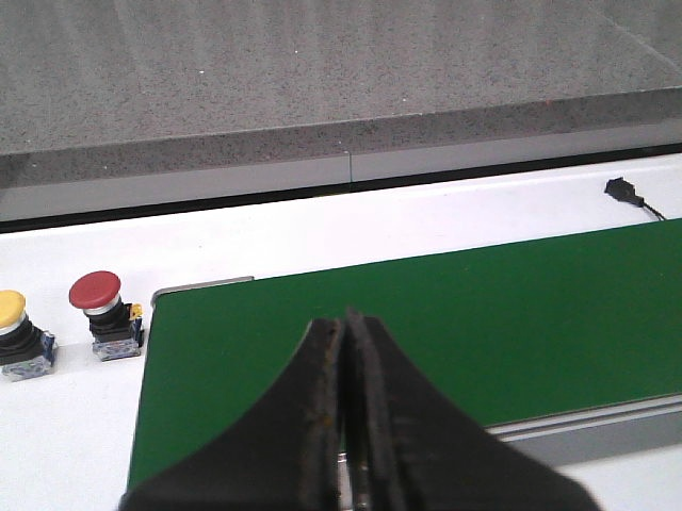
<question>Tell me if the point at (86,361) is farther away than the point at (223,42). (Y/N)</question>
<answer>N</answer>
<question>Where along the depth axis is the point at (354,390), counting from the camera?</question>
<answer>4.1 inches</answer>
<question>From where the camera sits, does the point at (467,87) lie nearer than the point at (13,54)? (Y/N)</question>
<answer>Y</answer>
<question>The point at (575,48) or the point at (393,18): which one is nearer the camera?</question>
<answer>The point at (575,48)</answer>
<question>What's the spatial distance between the point at (13,54) and the point at (575,48)?</question>
<answer>28.8 inches</answer>
<question>How far is the point at (354,390) from the point at (467,87)?</question>
<answer>20.9 inches</answer>
